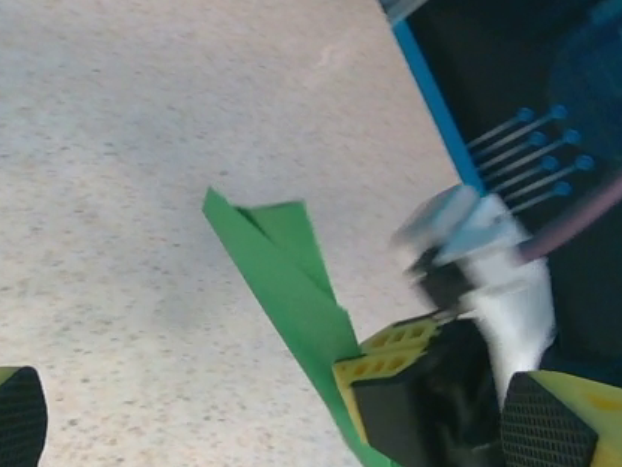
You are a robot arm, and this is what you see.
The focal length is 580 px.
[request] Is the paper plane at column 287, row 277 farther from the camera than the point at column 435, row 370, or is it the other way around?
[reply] paper plane at column 287, row 277
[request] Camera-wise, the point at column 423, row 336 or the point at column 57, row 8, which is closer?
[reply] point at column 423, row 336
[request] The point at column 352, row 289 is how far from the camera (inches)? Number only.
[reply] 22.5
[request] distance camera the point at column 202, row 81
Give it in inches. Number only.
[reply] 21.3
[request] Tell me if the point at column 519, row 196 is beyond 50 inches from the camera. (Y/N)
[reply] N
